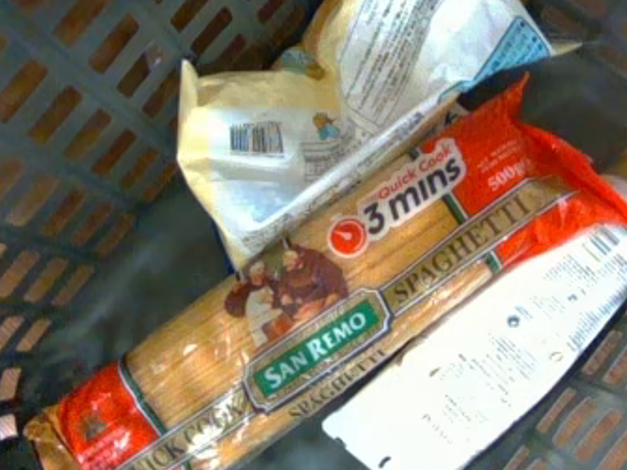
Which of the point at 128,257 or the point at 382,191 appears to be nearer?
the point at 382,191

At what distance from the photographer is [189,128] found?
285 mm

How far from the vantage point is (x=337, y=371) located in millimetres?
276

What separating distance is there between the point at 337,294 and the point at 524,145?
0.112 meters

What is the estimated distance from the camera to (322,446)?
0.319 meters

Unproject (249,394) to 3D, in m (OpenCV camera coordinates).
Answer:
(-0.030, 0.076, 0.288)

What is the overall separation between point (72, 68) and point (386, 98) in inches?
5.30

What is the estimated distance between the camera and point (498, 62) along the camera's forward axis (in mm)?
252

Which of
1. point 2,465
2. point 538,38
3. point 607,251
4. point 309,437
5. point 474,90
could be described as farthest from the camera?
point 309,437

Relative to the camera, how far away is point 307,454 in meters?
0.319

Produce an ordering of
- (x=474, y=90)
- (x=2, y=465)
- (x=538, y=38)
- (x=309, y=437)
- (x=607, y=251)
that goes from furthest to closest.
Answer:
(x=309, y=437) → (x=474, y=90) → (x=607, y=251) → (x=538, y=38) → (x=2, y=465)

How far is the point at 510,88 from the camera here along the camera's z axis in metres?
0.300

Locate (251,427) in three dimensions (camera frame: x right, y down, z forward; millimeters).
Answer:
(-29, 91, 286)

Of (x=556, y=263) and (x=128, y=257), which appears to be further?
(x=128, y=257)

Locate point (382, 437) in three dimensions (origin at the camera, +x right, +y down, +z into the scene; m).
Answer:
(0.034, 0.099, 0.293)

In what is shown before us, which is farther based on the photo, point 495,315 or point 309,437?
point 309,437

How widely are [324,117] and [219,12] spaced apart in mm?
67

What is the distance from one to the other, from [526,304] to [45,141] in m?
0.220

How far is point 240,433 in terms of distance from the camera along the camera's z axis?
0.288m

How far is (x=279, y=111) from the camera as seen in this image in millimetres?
293

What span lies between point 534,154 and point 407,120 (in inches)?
2.44

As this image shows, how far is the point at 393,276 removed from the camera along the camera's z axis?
27.7cm

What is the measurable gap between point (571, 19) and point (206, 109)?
0.186m
